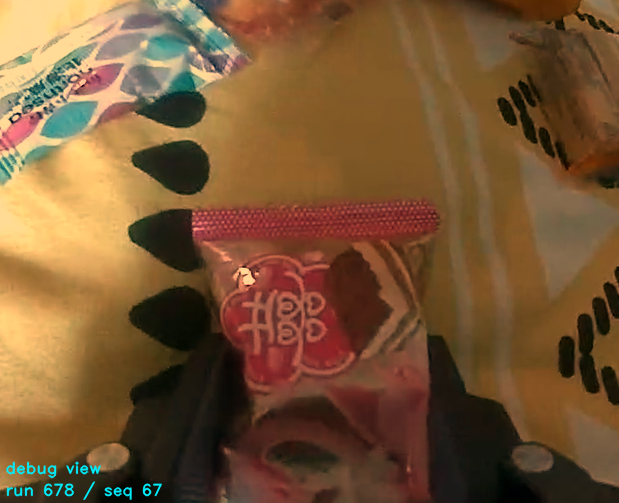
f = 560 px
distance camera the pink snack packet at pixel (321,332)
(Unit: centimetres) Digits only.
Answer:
10.6
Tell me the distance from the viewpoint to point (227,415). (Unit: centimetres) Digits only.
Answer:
10.0
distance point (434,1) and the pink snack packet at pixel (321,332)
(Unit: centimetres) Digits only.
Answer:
11.3
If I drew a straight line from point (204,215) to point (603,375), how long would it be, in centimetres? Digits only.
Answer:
10.1
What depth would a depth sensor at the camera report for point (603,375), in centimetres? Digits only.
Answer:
11.9
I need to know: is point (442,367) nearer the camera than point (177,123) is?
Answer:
Yes.
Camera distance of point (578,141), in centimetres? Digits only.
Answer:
13.8
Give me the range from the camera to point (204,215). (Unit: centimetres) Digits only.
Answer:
11.6
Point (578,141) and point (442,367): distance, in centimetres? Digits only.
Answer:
8.0
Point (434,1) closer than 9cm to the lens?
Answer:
No.
